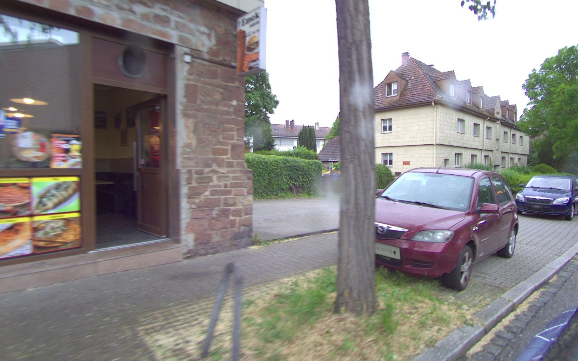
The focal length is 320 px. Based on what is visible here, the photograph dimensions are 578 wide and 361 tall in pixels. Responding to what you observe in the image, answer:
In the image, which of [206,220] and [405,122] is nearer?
[206,220]

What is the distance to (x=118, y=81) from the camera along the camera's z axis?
4.33 m

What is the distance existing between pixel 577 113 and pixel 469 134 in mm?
8583

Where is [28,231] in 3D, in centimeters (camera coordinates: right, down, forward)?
(-303, 58, 375)

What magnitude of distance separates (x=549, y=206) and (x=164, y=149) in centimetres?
1214

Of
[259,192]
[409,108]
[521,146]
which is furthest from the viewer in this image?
[521,146]

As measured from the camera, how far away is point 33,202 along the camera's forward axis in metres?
3.74

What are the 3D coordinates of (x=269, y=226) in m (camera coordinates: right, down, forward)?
(-0.47, 1.04, 7.60)

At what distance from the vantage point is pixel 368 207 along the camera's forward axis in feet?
15.3

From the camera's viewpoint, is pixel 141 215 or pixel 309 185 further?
pixel 309 185

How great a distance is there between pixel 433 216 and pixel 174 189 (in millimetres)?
3621

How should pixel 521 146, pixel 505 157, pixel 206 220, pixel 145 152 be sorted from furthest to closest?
pixel 521 146 > pixel 505 157 > pixel 145 152 > pixel 206 220

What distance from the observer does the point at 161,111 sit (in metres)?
4.88

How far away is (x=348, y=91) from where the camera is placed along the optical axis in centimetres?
274

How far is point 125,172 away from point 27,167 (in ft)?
16.5

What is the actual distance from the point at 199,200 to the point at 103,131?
648 centimetres

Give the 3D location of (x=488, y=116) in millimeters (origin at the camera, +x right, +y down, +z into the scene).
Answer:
(18267, -5654, 29680)

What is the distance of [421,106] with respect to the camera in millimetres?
23622

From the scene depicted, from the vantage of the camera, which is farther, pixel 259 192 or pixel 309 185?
pixel 309 185

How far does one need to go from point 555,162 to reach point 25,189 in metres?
48.2

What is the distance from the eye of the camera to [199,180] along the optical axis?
190 inches

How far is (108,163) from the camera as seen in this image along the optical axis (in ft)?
31.5

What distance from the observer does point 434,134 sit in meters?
23.0
